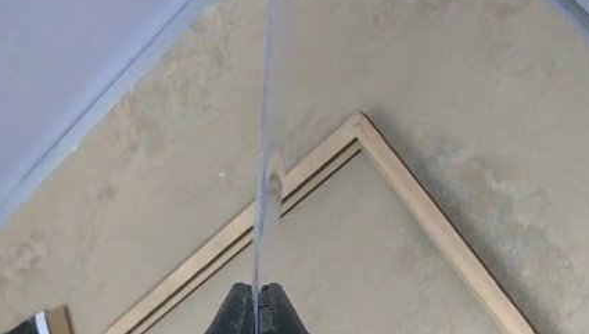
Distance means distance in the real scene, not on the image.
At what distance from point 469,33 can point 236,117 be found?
20.8cm

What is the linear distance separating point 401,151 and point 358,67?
8.2 centimetres

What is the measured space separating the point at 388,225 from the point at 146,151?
25.3 cm

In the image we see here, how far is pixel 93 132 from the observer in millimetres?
621

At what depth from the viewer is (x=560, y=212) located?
17.07 inches

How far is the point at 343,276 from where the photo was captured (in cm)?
48.9

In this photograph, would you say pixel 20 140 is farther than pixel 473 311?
Yes

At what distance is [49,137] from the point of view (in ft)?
2.077

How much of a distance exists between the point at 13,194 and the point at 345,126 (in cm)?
39.1

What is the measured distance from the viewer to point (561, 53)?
45.3 centimetres

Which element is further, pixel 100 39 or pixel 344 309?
pixel 100 39

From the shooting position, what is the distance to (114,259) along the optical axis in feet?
1.917

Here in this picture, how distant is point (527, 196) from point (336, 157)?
15.1cm

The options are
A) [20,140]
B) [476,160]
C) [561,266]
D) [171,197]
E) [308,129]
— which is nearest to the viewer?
[561,266]

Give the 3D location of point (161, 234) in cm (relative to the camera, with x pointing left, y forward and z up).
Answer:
(12.8, 56.7, -6.5)

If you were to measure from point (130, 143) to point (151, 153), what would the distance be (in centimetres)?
2.9

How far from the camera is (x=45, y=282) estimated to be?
0.618 metres

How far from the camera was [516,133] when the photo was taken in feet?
1.495

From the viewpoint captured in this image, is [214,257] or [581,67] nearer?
[581,67]

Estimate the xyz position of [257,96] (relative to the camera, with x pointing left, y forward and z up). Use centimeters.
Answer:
(3.4, 54.8, 6.2)

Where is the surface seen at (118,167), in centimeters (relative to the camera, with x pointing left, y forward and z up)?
(17.8, 60.1, -0.1)

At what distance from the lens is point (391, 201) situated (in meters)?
0.484

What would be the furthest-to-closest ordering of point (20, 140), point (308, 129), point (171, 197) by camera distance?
point (20, 140)
point (171, 197)
point (308, 129)
